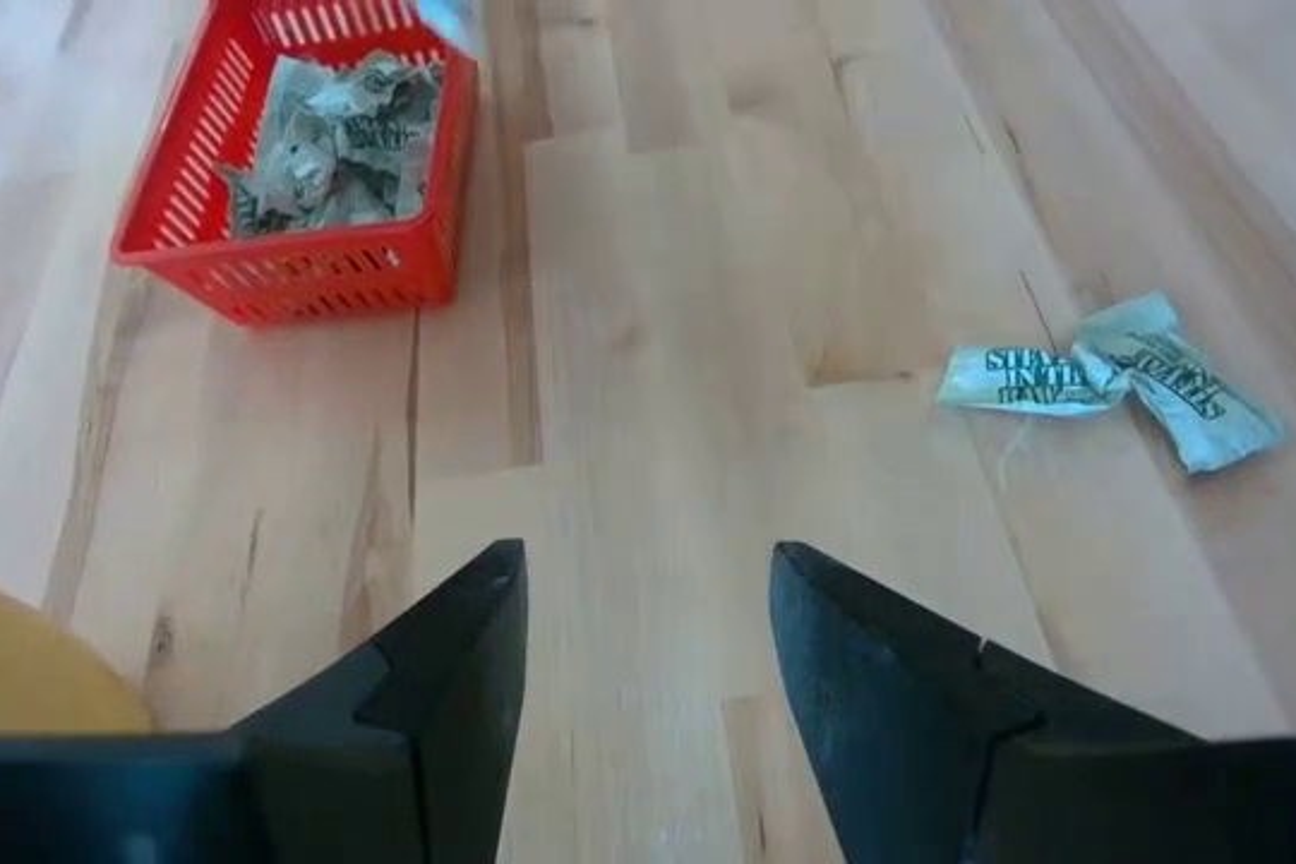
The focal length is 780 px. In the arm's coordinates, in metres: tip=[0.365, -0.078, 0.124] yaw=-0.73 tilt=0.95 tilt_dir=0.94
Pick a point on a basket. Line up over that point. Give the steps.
Basket: at (373, 267)
Going straight down, the gripper lands at: (679, 754)
Gap right in the picture ≈ -0.090 m
Gap up in the picture ≈ 0.148 m
Picture right, in the arm's axes = (cos(yaw), sin(yaw)) = (cos(-0.73), sin(-0.73)) = (0.745, -0.667)
Picture up, in the arm's axes = (-sin(yaw), cos(yaw)) = (0.667, 0.745)
Move = gap right · picture right + gap up · picture up = -0.090 · (0.745, -0.667) + 0.148 · (0.667, 0.745) = (0.032, 0.170) m
Target = tip + move = (0.365, -0.078) + (0.032, 0.170) = (0.397, 0.092) m
Distance to move = √(0.032² + 0.170²) = 0.173 m
Lined up to begin with (within 0.02 m)? 0.173 ≥ 0.02, so no
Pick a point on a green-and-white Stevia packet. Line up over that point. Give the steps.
Green-and-white Stevia packet: at (1131, 346)
Going straight down, the gripper lands at: (679, 754)
Gap right in the picture ≈ 0.142 m
Gap up in the picture ≈ 0.105 m
Picture right, in the arm's axes = (cos(yaw), sin(yaw)) = (cos(-0.73), sin(-0.73)) = (0.745, -0.667)
Picture up, in the arm's axes = (-sin(yaw), cos(yaw)) = (0.667, 0.745)
Move = gap right · picture right + gap up · picture up = 0.142 · (0.745, -0.667) + 0.105 · (0.667, 0.745) = (0.176, -0.016) m
Target = tip + move = (0.365, -0.078) + (0.176, -0.016) = (0.541, -0.094) m
Distance to move = √(0.176² + (-0.016)²) = 0.177 m
Lined up to begin with (within 0.02 m)? 0.177 ≥ 0.02, so no
